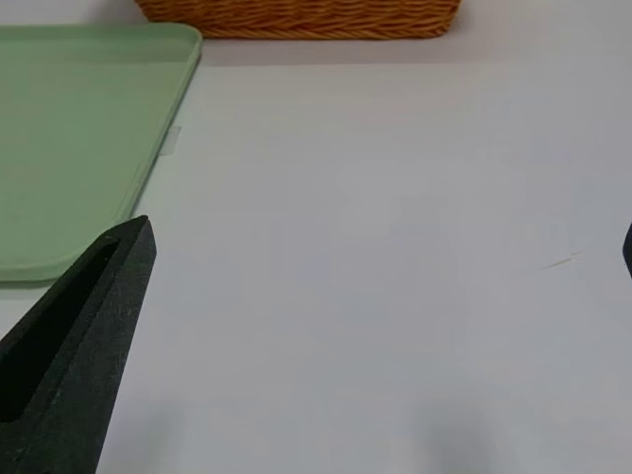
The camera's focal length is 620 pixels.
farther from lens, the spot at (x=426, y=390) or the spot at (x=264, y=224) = The spot at (x=264, y=224)
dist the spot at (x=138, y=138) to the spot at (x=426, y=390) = 9.0 in
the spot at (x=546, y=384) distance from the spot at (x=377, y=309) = 2.8 in
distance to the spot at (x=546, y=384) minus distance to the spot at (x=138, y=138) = -5.7 in
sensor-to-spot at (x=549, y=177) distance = 12.6 in
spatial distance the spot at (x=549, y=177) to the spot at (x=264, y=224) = 5.9 in
